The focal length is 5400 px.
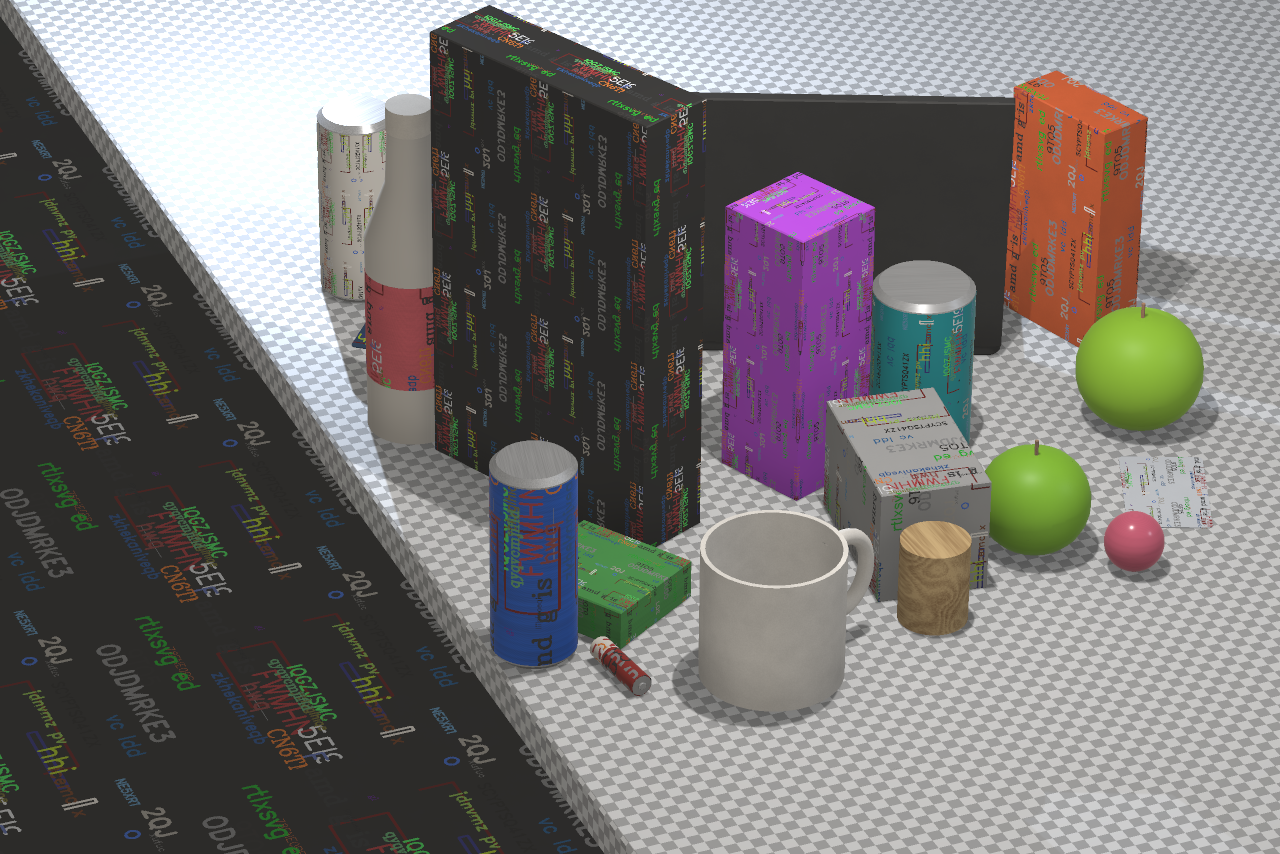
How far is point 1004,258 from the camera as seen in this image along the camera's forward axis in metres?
3.537

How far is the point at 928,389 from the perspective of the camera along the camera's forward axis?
133.79 inches

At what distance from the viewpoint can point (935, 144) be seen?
3.478 meters

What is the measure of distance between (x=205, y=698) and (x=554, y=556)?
4.511 feet

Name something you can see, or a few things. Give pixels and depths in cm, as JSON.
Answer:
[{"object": "cylinder", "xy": [933, 578], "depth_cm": 327.5}, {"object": "box", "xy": [903, 477], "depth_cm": 330.6}]

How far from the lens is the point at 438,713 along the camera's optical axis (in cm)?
453.1

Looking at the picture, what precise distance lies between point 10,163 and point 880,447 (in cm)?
219.5

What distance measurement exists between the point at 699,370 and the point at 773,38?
0.698 m

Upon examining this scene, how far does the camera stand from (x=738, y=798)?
314.4 centimetres

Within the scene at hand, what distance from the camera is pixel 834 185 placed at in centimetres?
350.1

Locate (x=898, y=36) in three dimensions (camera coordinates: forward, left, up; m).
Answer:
(3.998, -0.191, 0.289)

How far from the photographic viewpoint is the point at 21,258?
17.075 ft

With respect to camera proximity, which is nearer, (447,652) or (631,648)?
(631,648)

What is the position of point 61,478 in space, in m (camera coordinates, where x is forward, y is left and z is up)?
(4.853, 0.520, -0.046)

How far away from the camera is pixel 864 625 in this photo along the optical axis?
3305mm

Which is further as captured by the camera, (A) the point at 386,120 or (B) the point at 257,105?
(B) the point at 257,105

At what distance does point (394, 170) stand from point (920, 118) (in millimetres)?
342

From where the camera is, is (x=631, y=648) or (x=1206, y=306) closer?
(x=631, y=648)
